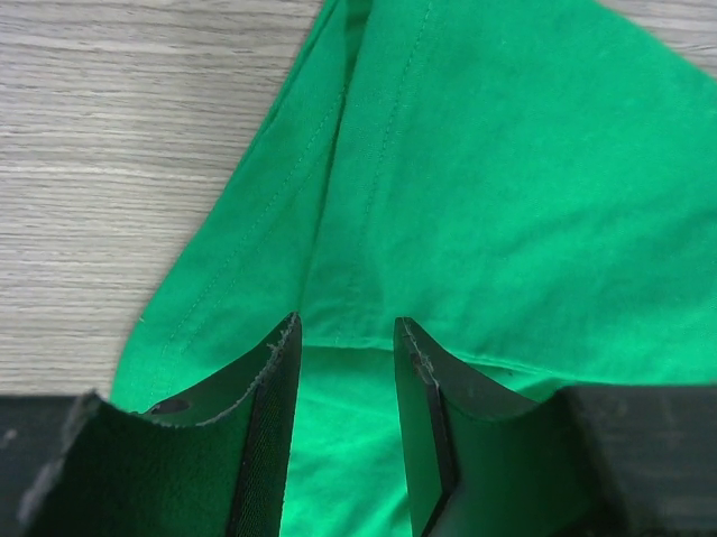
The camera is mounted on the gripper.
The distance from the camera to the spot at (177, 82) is 13.2 cm.
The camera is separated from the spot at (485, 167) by 15.2 cm.
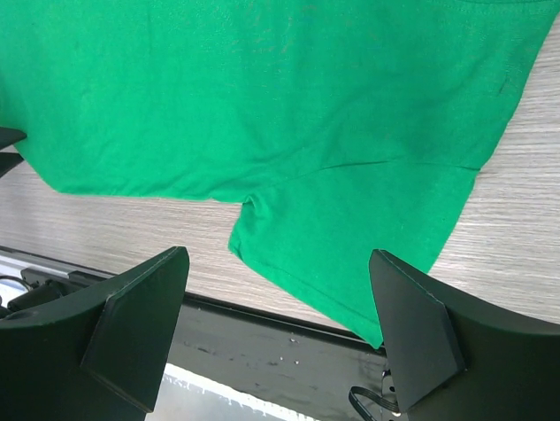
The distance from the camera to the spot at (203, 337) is 42.2 cm.
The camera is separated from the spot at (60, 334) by 6.6 cm.
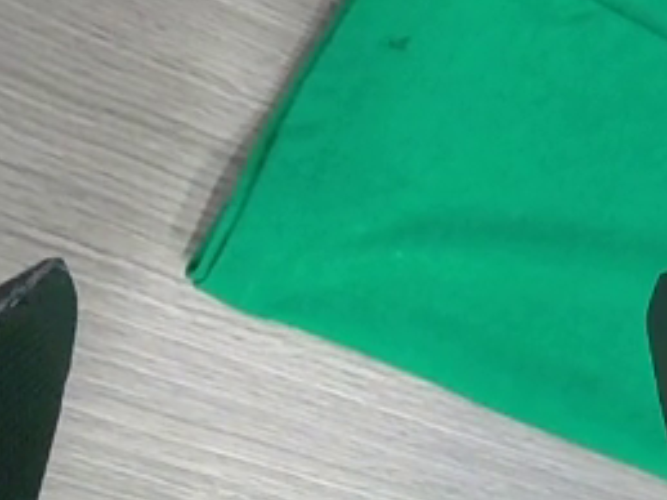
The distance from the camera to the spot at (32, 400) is 13.3 cm.
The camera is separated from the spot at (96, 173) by 29.4 cm.
